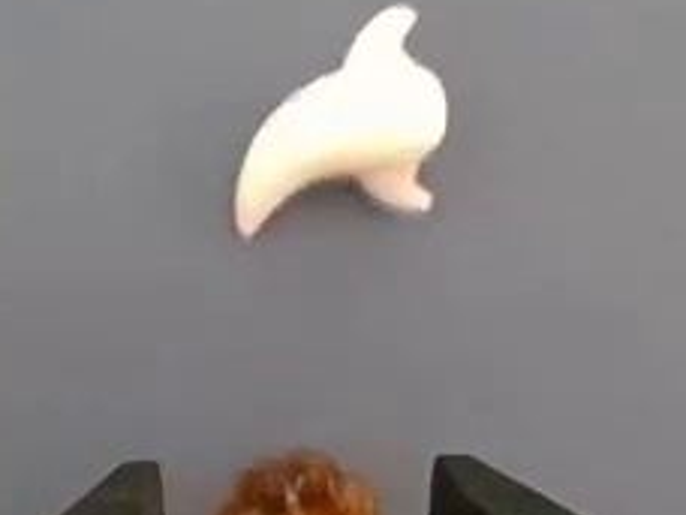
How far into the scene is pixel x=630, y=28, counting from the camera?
roughly 157 mm
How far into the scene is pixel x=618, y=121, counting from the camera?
roughly 153 mm
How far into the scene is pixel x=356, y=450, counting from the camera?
roughly 133 mm
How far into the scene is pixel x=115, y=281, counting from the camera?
roughly 128 mm
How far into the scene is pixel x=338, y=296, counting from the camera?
roughly 136 mm
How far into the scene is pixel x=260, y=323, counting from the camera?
roughly 132 mm
